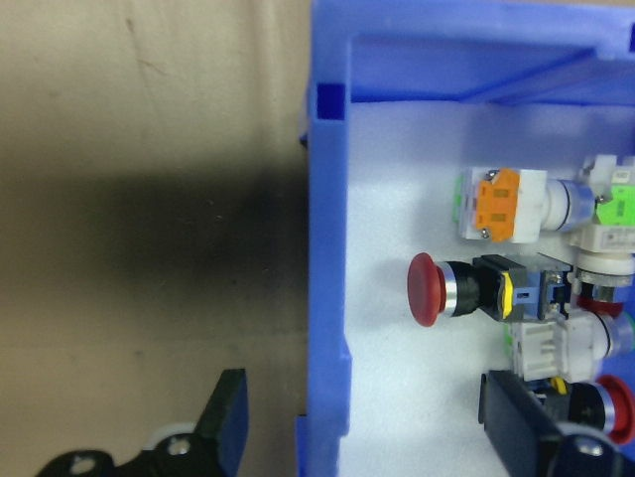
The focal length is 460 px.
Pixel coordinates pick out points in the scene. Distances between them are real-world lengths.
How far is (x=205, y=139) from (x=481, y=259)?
0.17 meters

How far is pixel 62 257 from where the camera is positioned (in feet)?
0.89

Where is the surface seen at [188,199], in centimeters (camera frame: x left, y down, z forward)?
(7.8, -2.3, 27.0)

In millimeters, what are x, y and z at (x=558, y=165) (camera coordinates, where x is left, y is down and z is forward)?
(-144, -45, 279)

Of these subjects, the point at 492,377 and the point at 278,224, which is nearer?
the point at 492,377

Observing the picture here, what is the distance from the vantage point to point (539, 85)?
217mm

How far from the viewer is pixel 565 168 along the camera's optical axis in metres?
0.28

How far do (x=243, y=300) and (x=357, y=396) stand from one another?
9.6 centimetres

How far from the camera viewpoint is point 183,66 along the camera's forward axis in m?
0.26

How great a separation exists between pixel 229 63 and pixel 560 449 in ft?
0.78

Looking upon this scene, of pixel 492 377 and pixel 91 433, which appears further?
pixel 91 433

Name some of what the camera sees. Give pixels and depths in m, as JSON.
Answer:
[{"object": "red mushroom button", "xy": [427, 290], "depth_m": 0.247}]

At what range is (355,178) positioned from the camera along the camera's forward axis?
27.1 cm

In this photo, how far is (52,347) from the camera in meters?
0.28

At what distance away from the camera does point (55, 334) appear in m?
0.28

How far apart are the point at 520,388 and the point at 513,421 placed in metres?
0.01

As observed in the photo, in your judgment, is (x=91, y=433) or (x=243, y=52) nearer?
(x=243, y=52)

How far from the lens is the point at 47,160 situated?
0.26m
